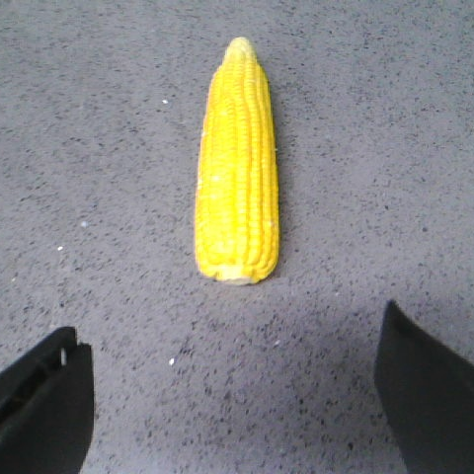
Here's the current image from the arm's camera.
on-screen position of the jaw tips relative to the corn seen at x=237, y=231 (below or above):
below
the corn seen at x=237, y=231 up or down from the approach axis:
down
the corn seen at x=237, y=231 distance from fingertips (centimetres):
16
